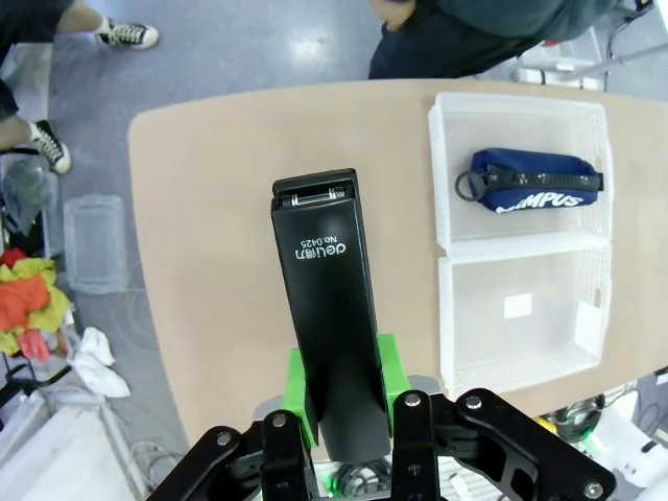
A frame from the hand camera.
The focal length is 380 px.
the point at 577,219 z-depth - 54.1 centimeters.
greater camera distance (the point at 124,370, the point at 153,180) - The point at 124,370.
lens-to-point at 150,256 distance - 51.6 centimeters.
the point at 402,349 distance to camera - 56.4 centimeters.
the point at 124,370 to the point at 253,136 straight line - 141.2 centimeters.
